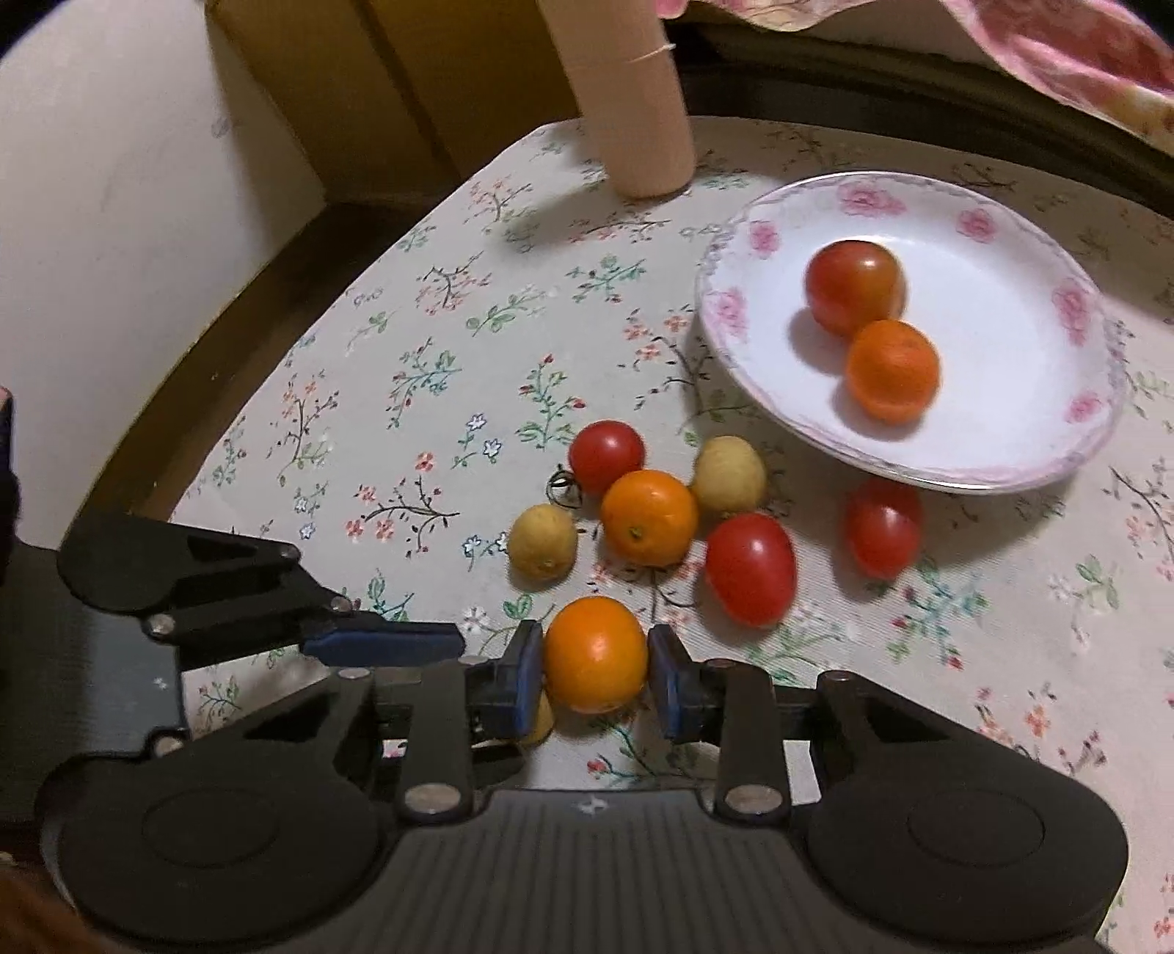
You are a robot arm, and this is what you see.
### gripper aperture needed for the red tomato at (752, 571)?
3 cm

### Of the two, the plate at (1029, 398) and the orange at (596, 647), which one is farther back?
the plate

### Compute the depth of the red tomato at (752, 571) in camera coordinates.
15 cm

